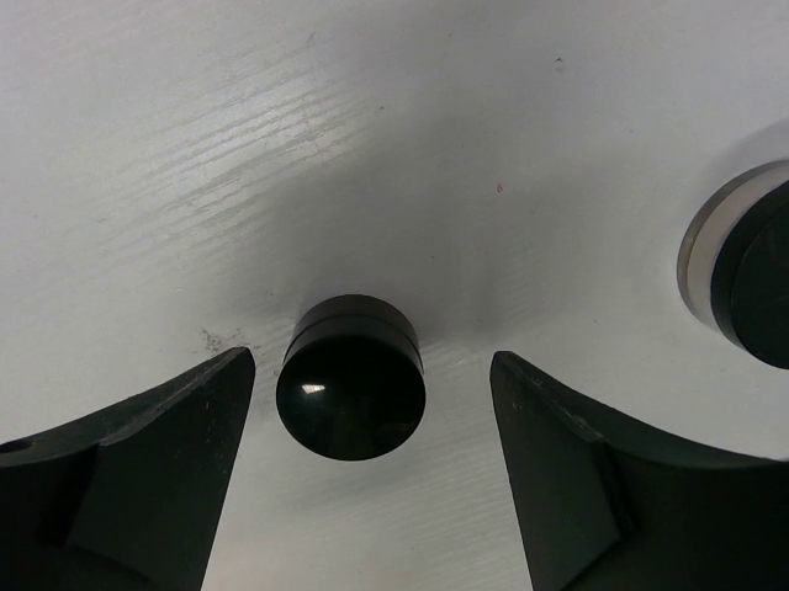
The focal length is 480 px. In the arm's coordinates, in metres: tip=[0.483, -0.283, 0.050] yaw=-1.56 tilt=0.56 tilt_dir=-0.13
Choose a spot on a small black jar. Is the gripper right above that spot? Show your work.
Small black jar: at (351, 393)
Spot straight below the gripper: (371, 358)
Error right in the image ≈ -0.006 m
Error up in the image ≈ -0.005 m
Image right, in the arm's axes = (cos(yaw), sin(yaw)) = (cos(-1.56), sin(-1.56)) = (0.011, -1.000)
Image up, in the arm's axes = (-sin(yaw), cos(yaw)) = (1.000, 0.011)
Move = error right · image right + error up · image up = -0.006 · (0.011, -1.000) + (-0.005) · (1.000, 0.011) = (-0.005, 0.006) m
Goal = tip + move = (0.483, -0.283) + (-0.005, 0.006) = (0.478, -0.277) m
Length of the move = √((-0.005)² + 0.006²) = 0.008 m
Lined up (within 0.02 m)? 0.008 < 0.02, so yes
